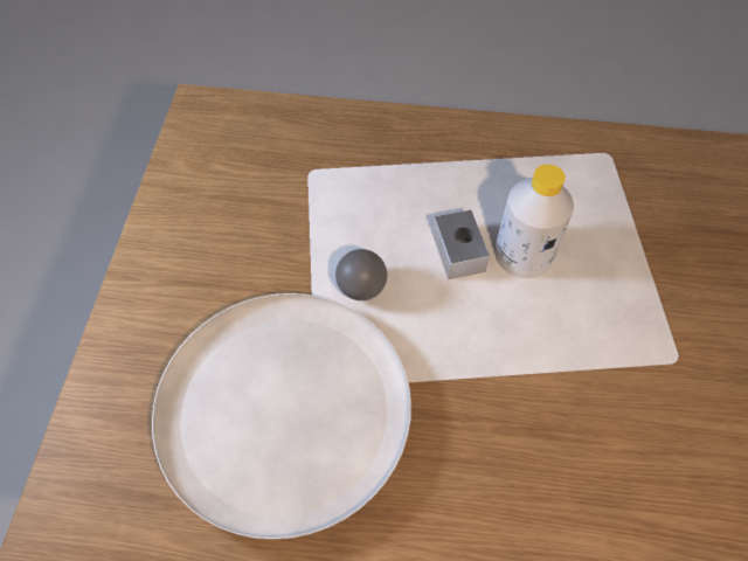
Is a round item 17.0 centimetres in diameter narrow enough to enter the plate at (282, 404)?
yes
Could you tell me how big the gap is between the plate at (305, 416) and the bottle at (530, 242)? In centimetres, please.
16.2
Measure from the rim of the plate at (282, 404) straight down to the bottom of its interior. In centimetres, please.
1.6
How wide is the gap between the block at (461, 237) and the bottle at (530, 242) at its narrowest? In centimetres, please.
1.7
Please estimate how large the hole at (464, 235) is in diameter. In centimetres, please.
2.2
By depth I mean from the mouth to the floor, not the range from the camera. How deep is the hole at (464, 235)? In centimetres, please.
2.5
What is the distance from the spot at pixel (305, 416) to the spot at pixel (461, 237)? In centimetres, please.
26.5
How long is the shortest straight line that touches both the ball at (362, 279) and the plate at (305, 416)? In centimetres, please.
1.0
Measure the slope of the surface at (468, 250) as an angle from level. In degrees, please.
0
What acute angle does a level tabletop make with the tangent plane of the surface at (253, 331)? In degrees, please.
2
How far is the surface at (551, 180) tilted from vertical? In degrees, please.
90
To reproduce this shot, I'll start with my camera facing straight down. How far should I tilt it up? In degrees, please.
32
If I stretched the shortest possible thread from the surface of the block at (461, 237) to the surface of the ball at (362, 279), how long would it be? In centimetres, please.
6.7
